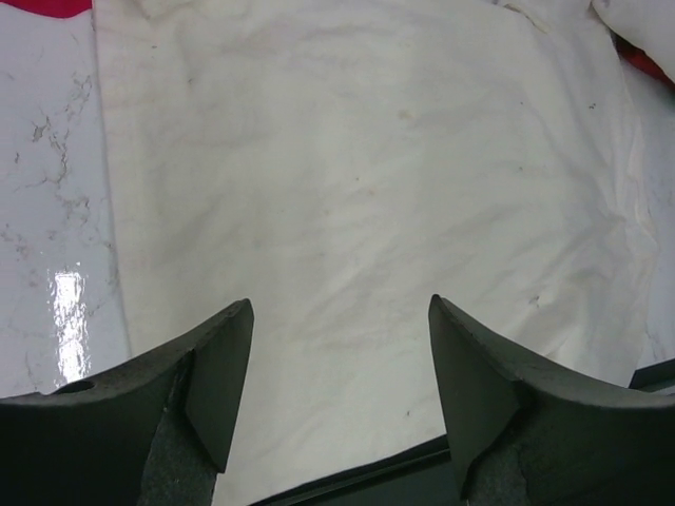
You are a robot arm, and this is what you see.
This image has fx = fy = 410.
How far apart are the jaw tips and the cloth seen at x=335, y=162?
The cloth seen at x=335, y=162 is 24.8 centimetres away.
